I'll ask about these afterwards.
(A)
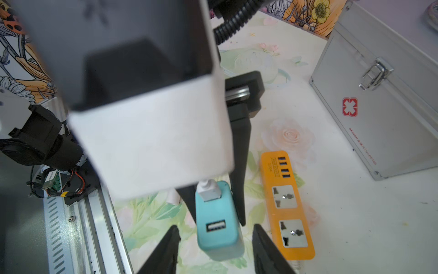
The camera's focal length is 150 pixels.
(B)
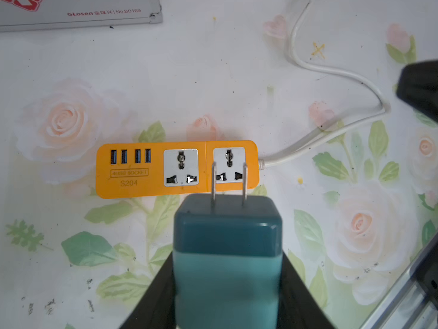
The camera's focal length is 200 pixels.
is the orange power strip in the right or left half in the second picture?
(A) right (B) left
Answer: B
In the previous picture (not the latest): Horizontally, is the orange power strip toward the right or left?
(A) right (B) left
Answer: A
